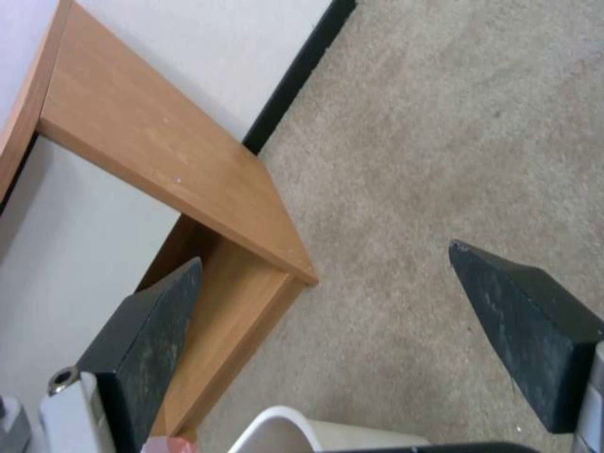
I'm trying to tell which is farther from the camera, point (241, 78) or point (460, 117). point (241, 78)
Do you think point (218, 300) or point (491, 206) is closer to the camera? point (491, 206)
Relative to the camera, is point (338, 321) farther off than point (240, 356)? (Y/N) N
What is the distance between the camera and point (581, 67)? Give it in inches. roughly 16.1 inches
